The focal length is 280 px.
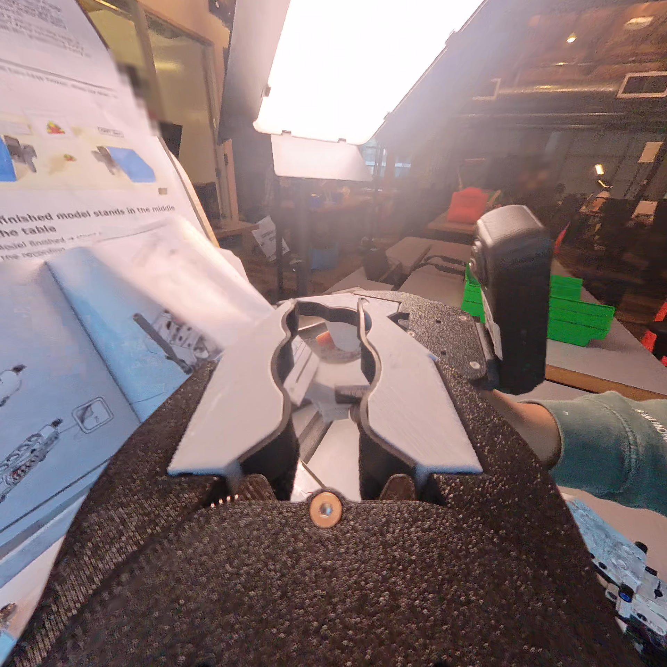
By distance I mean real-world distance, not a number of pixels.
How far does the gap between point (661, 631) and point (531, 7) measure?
14.205ft

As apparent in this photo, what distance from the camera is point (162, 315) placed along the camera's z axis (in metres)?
0.19

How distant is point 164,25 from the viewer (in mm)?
3170

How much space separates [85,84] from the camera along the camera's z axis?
19.7 centimetres

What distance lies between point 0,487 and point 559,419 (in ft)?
1.11

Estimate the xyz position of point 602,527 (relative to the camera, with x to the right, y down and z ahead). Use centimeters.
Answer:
(22.9, 16.5, 23.8)

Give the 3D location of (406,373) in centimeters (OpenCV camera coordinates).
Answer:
(2.4, 1.3, 9.0)

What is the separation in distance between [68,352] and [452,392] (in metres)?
0.21

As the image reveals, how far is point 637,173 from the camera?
13.009 ft

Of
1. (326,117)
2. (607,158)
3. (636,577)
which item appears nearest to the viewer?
(636,577)

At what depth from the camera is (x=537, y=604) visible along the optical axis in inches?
1.63

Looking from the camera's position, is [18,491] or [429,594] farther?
[18,491]

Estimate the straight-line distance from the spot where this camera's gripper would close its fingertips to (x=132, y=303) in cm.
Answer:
13.7

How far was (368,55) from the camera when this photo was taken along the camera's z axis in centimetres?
34.0

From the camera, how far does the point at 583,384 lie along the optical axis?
53.1 cm

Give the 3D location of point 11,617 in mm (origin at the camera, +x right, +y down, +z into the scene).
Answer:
(-255, 225, 222)

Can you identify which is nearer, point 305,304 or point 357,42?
point 305,304

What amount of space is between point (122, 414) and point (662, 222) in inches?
188.33

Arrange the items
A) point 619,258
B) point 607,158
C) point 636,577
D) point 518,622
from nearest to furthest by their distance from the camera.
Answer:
point 518,622 → point 636,577 → point 619,258 → point 607,158

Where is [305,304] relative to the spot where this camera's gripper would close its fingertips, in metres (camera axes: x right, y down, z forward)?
(-0.023, -0.010, 0.078)

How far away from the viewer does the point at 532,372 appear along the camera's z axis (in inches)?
6.72

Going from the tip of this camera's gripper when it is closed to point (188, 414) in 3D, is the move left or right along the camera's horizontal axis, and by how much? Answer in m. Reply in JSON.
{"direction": "left", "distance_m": 0.039}

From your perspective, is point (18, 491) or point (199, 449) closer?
point (199, 449)

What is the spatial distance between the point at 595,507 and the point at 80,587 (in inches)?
19.41

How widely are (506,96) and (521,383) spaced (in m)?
5.52

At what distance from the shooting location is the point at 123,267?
18.3 centimetres

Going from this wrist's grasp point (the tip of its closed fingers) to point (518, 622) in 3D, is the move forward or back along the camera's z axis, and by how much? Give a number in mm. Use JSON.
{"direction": "back", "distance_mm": 113}
